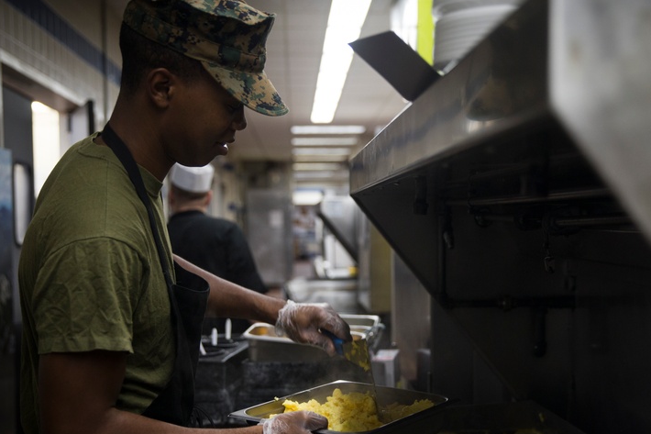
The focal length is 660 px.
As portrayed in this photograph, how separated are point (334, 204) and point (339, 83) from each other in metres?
1.87

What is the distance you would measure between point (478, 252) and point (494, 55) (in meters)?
1.49

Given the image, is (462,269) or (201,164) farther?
(462,269)

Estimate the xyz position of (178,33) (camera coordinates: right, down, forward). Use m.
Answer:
(-0.31, -0.39, 1.44)

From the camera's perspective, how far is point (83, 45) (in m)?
5.16

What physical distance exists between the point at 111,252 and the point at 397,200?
39.8 inches

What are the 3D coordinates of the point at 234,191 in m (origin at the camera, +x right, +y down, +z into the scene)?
(-2.19, -0.61, 16.12)

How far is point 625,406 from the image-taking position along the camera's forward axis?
5.61 feet

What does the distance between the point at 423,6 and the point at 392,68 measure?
1.11 m

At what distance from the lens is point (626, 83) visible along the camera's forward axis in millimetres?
450

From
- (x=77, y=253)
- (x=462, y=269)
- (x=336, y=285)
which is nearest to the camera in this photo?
(x=77, y=253)

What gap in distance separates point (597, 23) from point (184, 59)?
112cm

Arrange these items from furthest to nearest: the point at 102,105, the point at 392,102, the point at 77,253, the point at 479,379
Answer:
the point at 392,102 > the point at 102,105 > the point at 479,379 > the point at 77,253

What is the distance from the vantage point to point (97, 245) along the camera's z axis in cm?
123

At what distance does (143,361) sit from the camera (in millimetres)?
1417

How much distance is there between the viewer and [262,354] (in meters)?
2.85

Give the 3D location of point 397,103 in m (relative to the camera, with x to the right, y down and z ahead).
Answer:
(1.00, -1.56, 9.07)

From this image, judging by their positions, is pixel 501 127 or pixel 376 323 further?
pixel 376 323

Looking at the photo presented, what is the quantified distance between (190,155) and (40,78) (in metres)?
3.01

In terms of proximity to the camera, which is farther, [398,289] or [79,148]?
[398,289]

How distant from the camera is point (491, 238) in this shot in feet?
6.80

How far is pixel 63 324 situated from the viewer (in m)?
1.18

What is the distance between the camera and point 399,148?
113cm
